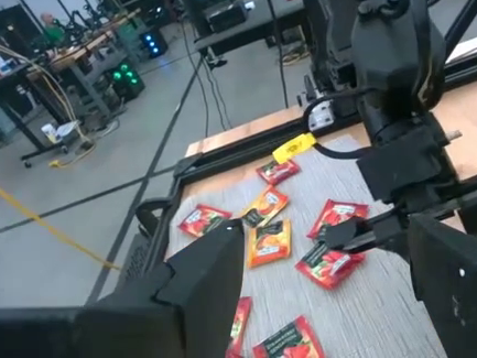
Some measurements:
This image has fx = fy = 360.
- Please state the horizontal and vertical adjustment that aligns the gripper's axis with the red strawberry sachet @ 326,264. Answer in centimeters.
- right 3.5 cm, down 21.1 cm
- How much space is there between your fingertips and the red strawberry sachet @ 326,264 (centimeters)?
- 34.7 cm
